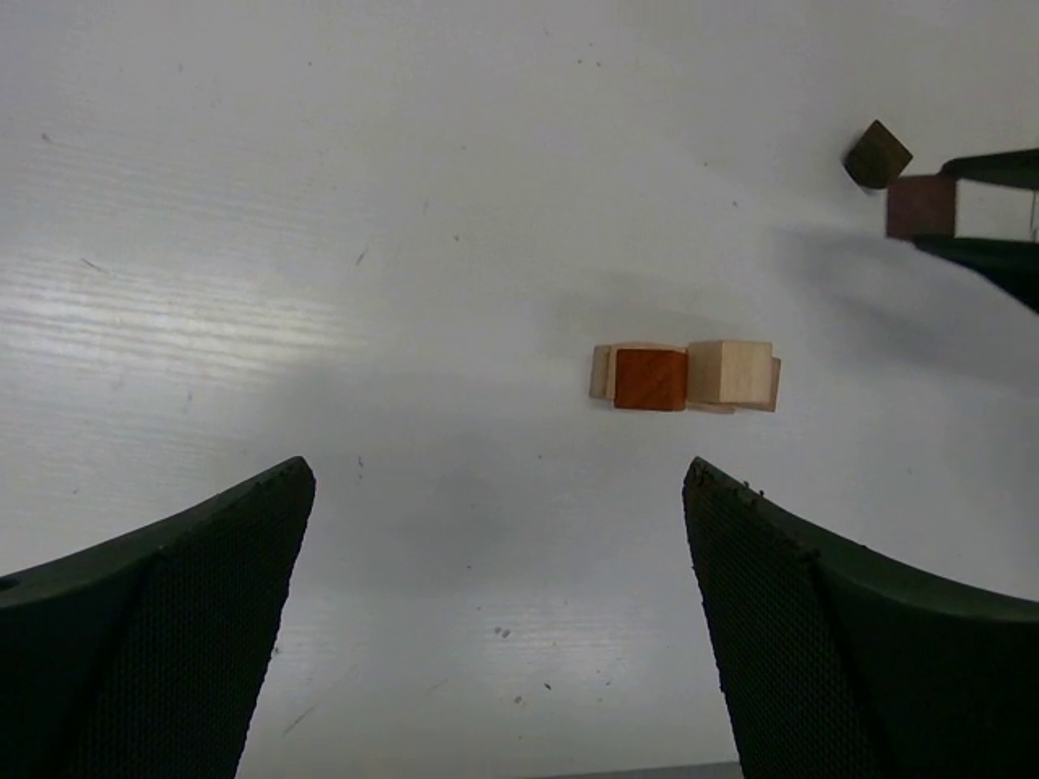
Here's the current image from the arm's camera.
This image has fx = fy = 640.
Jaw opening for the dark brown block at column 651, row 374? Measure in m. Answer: 0.034 m
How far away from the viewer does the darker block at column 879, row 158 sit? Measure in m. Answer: 0.405 m
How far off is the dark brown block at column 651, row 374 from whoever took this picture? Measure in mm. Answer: 307 mm
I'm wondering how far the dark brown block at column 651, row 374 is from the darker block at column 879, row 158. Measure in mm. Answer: 240 mm
